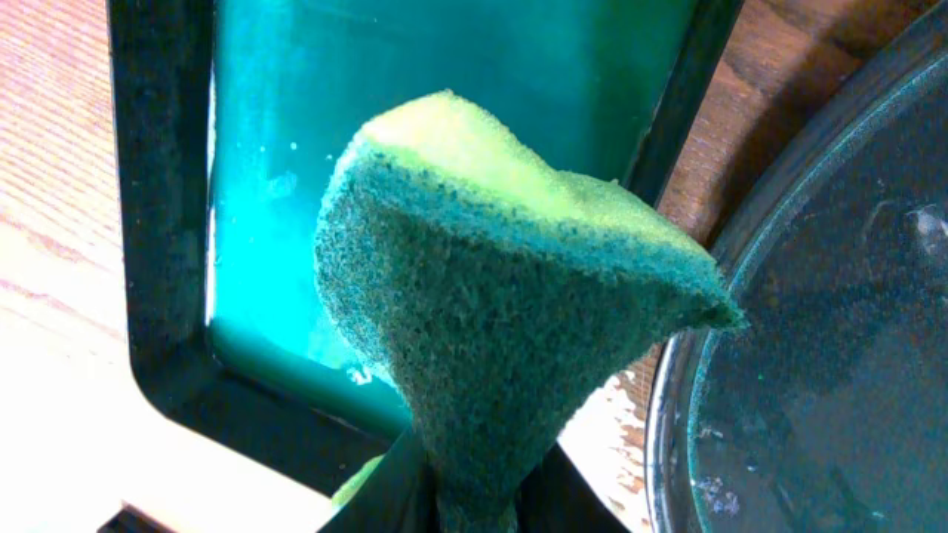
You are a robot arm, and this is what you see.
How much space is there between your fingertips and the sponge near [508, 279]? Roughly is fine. 0.05 metres, roughly.
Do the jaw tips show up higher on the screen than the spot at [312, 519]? Yes.
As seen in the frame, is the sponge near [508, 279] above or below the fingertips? In the frame, the sponge near [508, 279] is above the fingertips.
